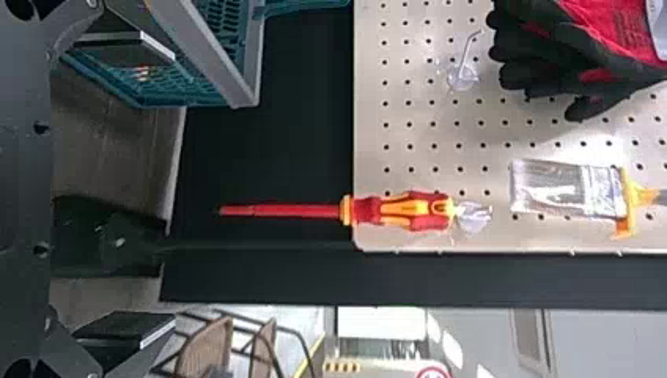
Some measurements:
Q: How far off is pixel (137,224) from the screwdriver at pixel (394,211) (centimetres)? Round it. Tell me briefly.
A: ~32 cm
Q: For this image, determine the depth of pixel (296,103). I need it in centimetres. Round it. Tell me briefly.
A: Close to 50 cm.
